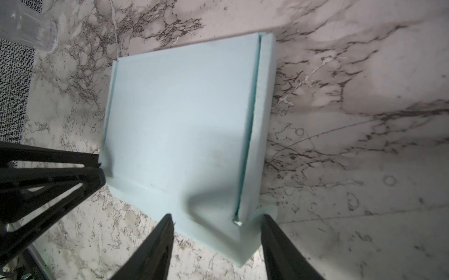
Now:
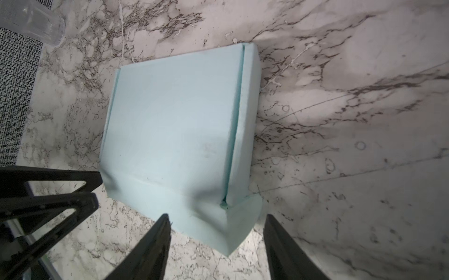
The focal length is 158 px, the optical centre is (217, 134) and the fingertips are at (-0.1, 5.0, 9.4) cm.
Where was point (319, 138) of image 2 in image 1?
[339, 169]
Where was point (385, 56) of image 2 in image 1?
[420, 76]
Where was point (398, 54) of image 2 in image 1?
[437, 74]
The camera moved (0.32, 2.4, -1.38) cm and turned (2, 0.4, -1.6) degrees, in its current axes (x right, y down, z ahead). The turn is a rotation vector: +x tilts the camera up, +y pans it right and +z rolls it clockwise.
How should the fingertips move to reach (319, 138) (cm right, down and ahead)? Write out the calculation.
Match in image 1: (339, 169)
Lens distortion: small
With the camera's turn undone = (339, 169) rotated by (-2, -0.4, 1.6) degrees = (337, 178)
Shift in y = 178 - 138 = 40 px
Pixels from centre = 178 - 134 = 44 px
Depth = (focal length * move down - pixels from centre * move ahead) / shift = (158 * 2.4 - 44 * (-1.38)) / 40 = (379.2 - (-60.72)) / 40 = 439.92 / 40 = 11.0 cm
Right of the camera = (x - centre x) * depth / focal length = (319 - 217) * 11.0 / 158 = 7.1 cm
Down from the camera = (y - centre y) * depth / focal length = (138 - 134) * 11.0 / 158 = 0.3 cm
From the fingertips = (right, down, depth) - fingertips = (7.1, 0.3, 11.0) - (-0.1, 5.0, 9.4) = (7.2, -4.7, 1.6) cm
Would closing now pinch that exact spot? no
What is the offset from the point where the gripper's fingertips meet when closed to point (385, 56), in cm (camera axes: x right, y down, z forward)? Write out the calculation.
Match in image 1: (420, 76)
Lens distortion: small
With the camera's turn undone = (420, 76) rotated by (-2, -0.4, 1.6) degrees = (416, 88)
Shift in y = 88 - 56 = 32 px
Pixels from centre = 88 - 134 = -46 px
Depth = (focal length * move down - pixels from centre * move ahead) / shift = (158 * 2.4 - (-46) * (-1.38)) / 32 = (379.2 - 63.48) / 32 = 315.72 / 32 = 9.9 cm
Right of the camera: about 10.5 cm
Down from the camera: about -4.6 cm
From the fingertips = (right, down, depth) - fingertips = (10.5, -4.6, 9.9) - (-0.1, 5.0, 9.4) = (10.6, -9.6, 0.5) cm
Would closing now pinch that exact spot? no
